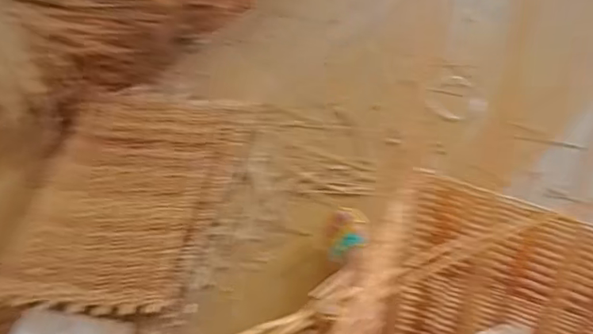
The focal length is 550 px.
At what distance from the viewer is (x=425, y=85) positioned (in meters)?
1.325

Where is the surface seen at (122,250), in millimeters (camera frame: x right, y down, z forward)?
(-336, 161, 1084)

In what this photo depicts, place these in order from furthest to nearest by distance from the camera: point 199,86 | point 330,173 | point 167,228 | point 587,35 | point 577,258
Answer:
point 587,35
point 199,86
point 330,173
point 167,228
point 577,258

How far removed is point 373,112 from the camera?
129.8 centimetres

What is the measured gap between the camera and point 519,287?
2.574ft

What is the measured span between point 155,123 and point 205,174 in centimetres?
19.9

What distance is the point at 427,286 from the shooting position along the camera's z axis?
2.754 ft

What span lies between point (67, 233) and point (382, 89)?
76.0 centimetres

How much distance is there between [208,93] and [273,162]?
0.902 feet

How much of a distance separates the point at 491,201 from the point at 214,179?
2.039ft

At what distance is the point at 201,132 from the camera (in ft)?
4.127

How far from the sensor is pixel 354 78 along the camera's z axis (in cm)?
134.7

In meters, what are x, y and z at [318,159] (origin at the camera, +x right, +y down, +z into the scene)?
(0.049, -0.018, 1.236)

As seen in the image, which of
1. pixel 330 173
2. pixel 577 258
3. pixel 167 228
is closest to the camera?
pixel 577 258

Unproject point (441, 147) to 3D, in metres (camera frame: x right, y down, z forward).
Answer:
(0.325, -0.043, 1.233)

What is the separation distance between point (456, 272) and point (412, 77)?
647mm

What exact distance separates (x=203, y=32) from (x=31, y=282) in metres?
0.757

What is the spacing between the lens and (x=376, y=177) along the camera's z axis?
1200mm

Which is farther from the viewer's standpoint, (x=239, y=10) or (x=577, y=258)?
(x=239, y=10)

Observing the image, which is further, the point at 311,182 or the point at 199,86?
the point at 199,86

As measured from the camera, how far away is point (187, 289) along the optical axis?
1051 millimetres

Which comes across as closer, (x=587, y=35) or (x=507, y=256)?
(x=507, y=256)

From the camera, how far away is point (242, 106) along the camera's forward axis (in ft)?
4.301
